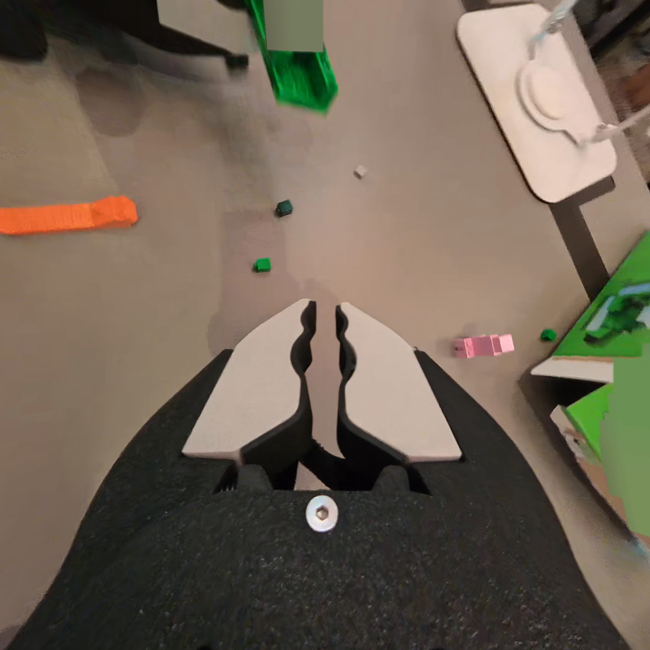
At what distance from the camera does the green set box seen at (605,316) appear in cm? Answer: About 26.9cm
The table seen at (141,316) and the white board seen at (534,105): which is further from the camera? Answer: The white board
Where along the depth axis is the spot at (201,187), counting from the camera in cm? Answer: About 20.1cm
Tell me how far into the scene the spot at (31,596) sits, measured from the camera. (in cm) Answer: About 14.8cm
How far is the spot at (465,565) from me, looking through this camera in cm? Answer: About 4.3cm
